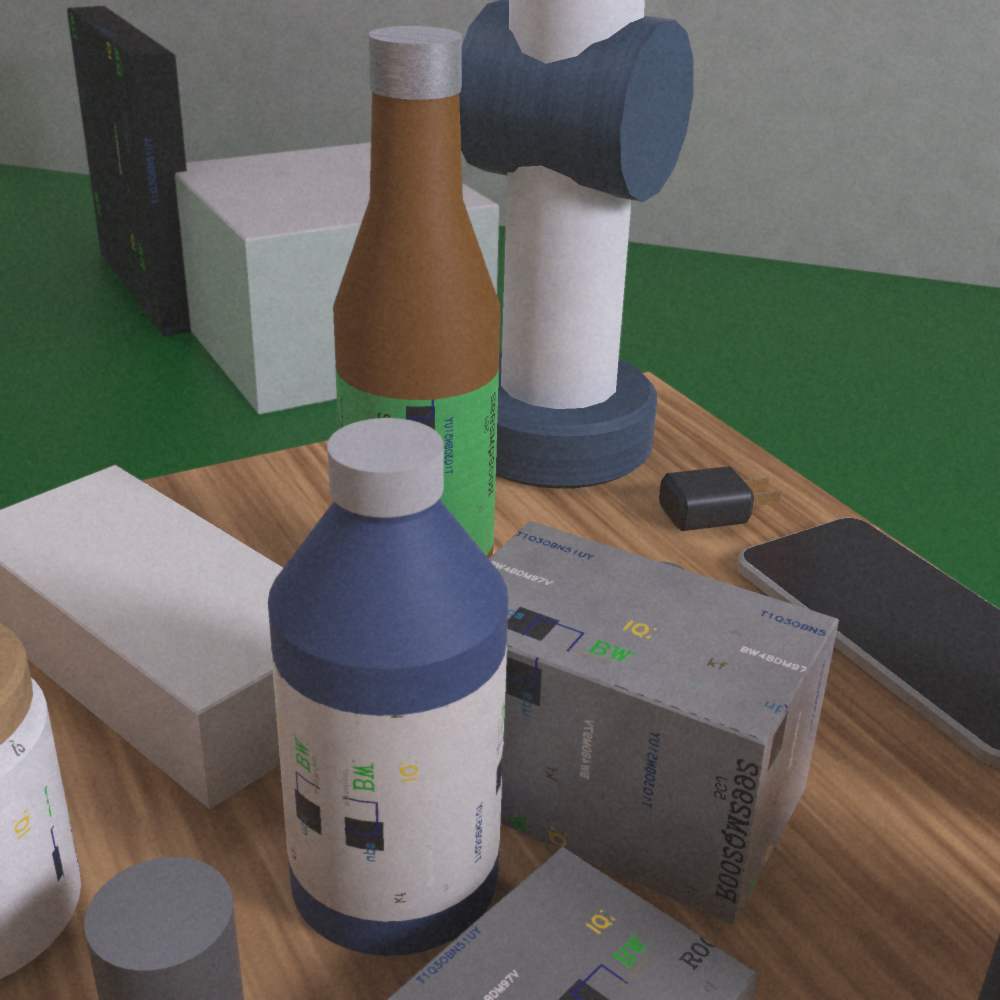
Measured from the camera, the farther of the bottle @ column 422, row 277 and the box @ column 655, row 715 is the bottle.
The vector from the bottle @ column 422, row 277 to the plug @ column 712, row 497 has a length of 21 cm.
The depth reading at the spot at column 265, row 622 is 45 cm.
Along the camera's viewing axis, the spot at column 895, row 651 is 50 cm out.
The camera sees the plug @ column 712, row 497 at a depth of 58 cm.
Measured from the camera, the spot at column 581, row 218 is 57 cm away.
